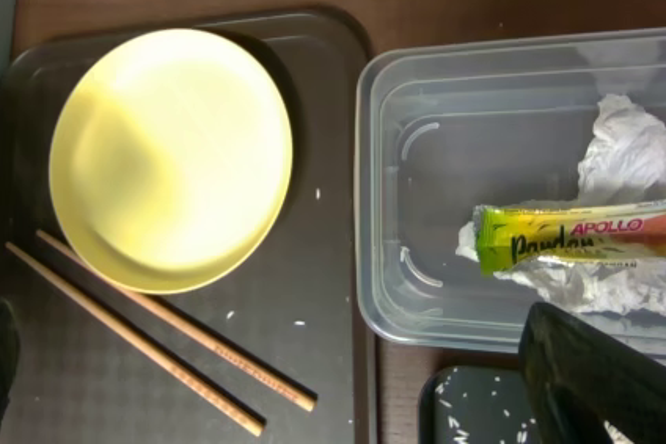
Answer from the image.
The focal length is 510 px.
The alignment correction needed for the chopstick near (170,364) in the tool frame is 6 cm to the left and 20 cm down.
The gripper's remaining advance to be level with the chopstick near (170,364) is 19 cm.
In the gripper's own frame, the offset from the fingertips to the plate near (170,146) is 7 cm to the left, 8 cm down and 27 cm forward.
